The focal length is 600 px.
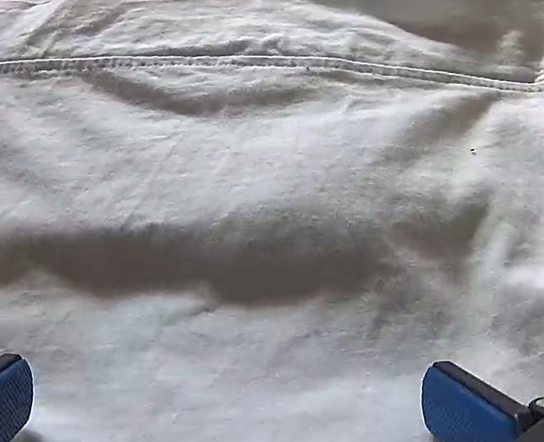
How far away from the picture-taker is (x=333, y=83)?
0.765 feet

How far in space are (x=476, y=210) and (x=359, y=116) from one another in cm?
5.5

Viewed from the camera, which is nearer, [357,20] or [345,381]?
[345,381]

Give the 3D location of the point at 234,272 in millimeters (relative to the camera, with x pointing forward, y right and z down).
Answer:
(180, -11, 15)

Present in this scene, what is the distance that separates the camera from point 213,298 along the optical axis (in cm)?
17.7

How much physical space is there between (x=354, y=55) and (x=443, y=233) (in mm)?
92

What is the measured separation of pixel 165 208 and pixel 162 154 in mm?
26

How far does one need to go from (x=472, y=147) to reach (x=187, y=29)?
0.424 ft

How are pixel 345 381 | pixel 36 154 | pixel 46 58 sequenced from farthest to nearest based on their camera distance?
1. pixel 46 58
2. pixel 36 154
3. pixel 345 381

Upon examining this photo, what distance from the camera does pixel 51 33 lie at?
0.820 ft

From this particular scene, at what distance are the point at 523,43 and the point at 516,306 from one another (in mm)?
134

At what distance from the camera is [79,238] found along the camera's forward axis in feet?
0.609

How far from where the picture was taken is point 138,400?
157mm

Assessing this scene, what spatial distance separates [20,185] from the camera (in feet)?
0.656

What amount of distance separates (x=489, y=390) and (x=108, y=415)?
0.321ft

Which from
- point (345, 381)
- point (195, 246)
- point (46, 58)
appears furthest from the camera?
point (46, 58)

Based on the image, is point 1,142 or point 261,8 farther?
point 261,8

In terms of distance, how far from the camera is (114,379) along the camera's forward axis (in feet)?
0.529

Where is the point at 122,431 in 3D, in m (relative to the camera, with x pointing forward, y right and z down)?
(0.151, -0.039, 0.056)

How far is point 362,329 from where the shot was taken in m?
0.172

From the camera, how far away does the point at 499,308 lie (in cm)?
17.4

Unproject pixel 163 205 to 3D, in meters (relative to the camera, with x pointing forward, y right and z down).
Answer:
(0.192, -0.035, -0.005)
